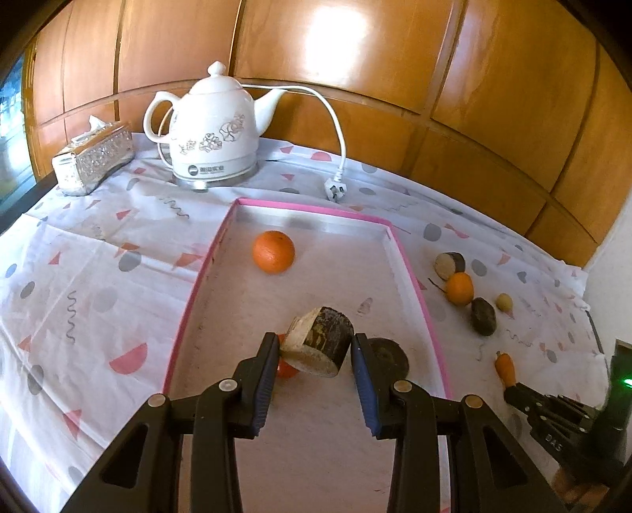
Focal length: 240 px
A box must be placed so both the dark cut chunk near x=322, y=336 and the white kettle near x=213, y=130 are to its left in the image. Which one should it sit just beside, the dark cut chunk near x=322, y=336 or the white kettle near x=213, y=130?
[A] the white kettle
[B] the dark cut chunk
[B]
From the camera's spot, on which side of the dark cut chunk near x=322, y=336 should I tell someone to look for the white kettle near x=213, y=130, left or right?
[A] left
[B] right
[A]
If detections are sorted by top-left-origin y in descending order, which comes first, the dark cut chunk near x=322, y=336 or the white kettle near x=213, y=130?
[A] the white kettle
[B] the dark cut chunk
[B]
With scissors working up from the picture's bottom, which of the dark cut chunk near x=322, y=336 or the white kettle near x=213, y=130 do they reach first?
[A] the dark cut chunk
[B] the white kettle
[A]
